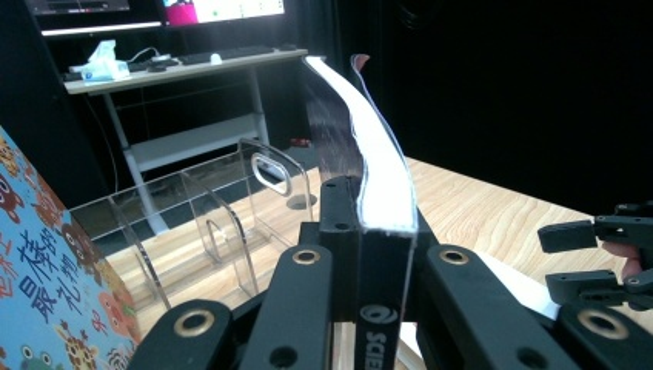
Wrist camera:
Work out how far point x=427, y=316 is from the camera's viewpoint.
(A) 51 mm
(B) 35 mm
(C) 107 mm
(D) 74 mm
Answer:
D
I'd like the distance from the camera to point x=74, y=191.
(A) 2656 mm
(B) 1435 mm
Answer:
B
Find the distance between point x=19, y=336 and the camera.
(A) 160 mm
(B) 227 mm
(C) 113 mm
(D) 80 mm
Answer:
A
